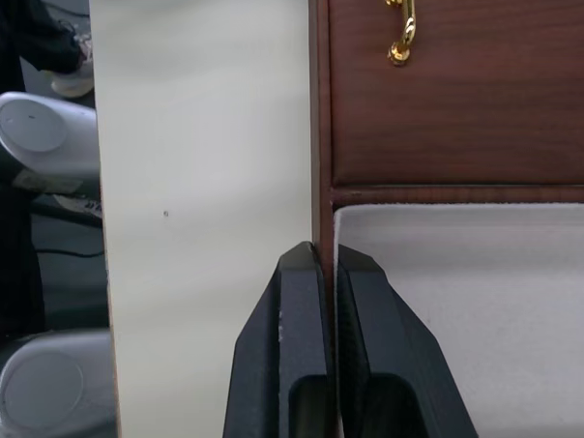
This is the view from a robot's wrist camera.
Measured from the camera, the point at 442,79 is 3.6in away.
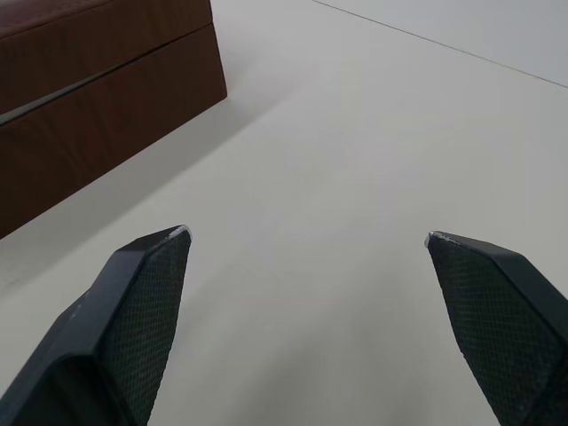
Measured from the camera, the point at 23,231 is 7.1in away.
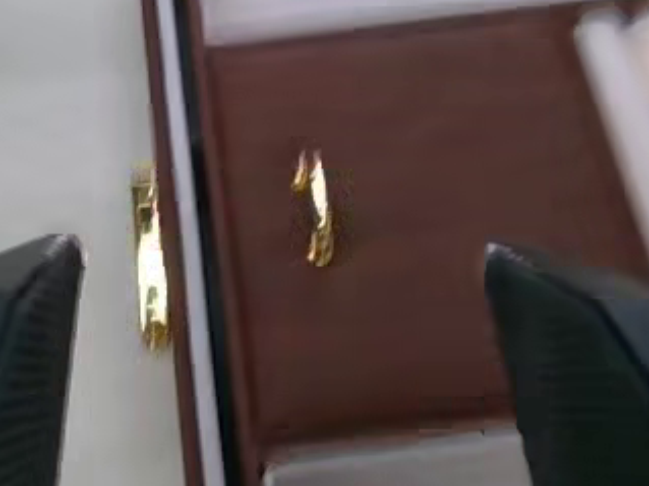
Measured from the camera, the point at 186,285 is 5.8in away.
